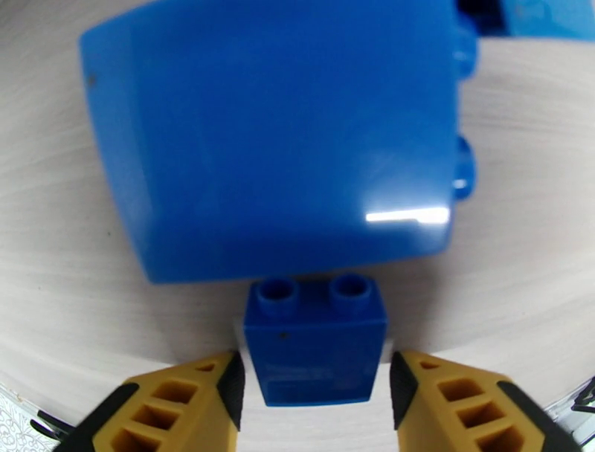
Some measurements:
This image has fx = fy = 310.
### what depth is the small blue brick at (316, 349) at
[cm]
The small blue brick at (316, 349) sits about 6.7 centimetres away.

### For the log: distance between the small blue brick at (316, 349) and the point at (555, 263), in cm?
Around 8.6 centimetres, point to point.

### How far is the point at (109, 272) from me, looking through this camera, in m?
The point at (109, 272) sits about 0.072 metres away.

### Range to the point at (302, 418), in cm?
Roughly 11.1 centimetres.

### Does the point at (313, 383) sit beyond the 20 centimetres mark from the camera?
nope

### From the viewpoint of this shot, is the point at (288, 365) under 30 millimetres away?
nope

